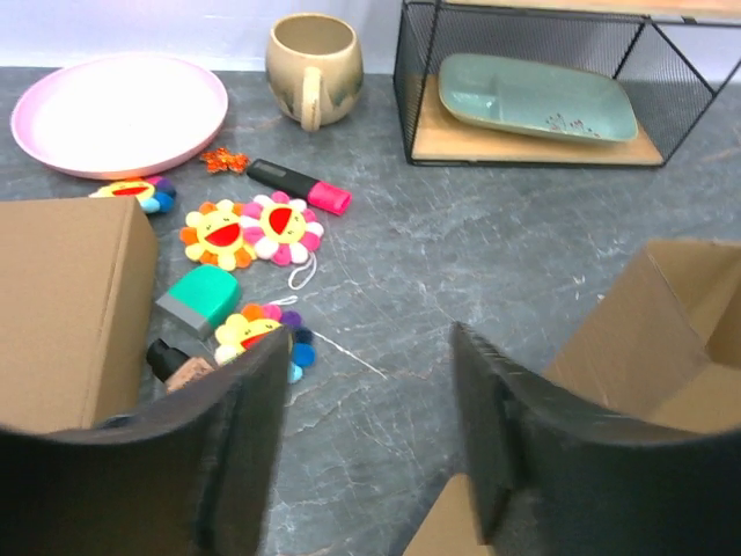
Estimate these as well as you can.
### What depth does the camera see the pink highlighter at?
Roughly 419 mm.

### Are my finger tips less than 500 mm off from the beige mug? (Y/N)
Y.

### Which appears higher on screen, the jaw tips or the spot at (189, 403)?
The jaw tips.

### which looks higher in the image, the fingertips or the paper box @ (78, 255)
The paper box @ (78, 255).

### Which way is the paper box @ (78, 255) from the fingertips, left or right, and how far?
Left: 199 mm.

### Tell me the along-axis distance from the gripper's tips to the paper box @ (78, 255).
Roughly 125 mm.

